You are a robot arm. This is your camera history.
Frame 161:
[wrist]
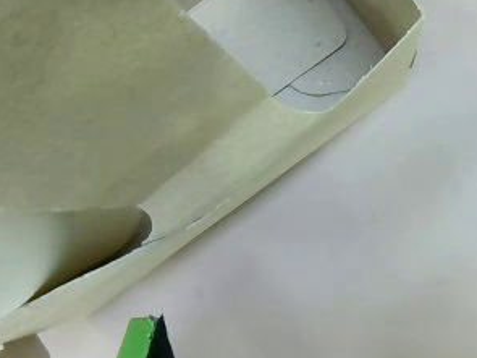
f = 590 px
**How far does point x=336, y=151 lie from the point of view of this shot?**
23.9 centimeters

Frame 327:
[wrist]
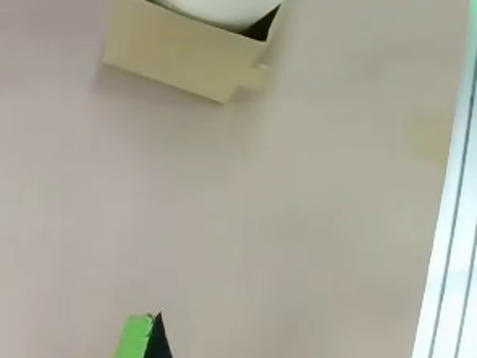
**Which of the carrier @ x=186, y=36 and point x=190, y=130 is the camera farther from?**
point x=190, y=130

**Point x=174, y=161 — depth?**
36.2 centimeters

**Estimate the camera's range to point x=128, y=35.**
31.6 centimeters

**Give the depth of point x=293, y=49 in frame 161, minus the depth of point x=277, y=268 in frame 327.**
-11.8 centimeters

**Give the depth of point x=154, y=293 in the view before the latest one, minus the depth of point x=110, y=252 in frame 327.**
-8.4 centimeters

